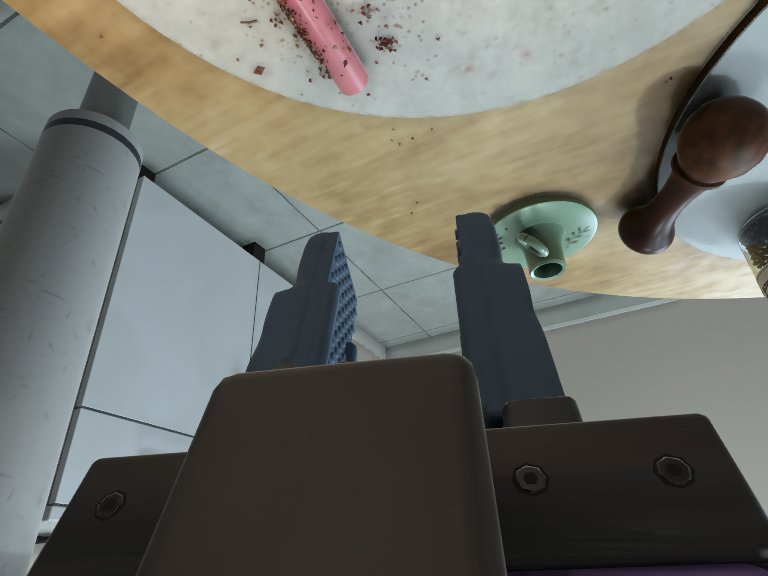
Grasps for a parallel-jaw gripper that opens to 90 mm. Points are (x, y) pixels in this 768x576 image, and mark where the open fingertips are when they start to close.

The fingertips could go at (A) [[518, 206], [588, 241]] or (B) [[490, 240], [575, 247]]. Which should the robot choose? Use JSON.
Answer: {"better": "B", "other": "slips"}

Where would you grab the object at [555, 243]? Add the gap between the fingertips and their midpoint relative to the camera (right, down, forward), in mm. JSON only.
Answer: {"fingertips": [[503, 246], [574, 227]], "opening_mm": 51, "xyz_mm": [112, -37, 358]}

